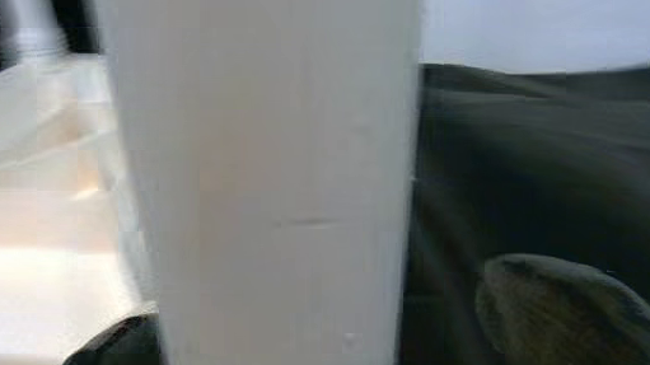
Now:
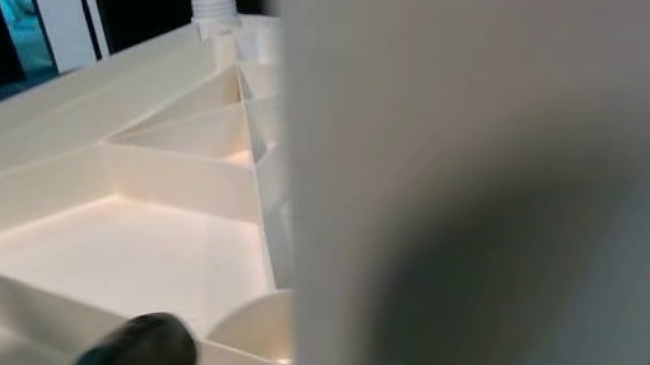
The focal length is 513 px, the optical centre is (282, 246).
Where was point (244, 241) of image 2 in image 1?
[105, 269]
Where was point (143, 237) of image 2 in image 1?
out of view
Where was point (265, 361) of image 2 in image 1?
out of view
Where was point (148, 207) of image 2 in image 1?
out of view
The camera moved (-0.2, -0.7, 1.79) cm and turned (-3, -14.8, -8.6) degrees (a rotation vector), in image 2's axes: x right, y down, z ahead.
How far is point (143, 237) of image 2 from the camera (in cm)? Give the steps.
Match in image 1: out of view, so can't triangulate
Estimated depth ≈ 23.3 cm
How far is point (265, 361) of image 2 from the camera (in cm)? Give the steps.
Match in image 1: out of view, so can't triangulate
Estimated depth ≈ 13.5 cm
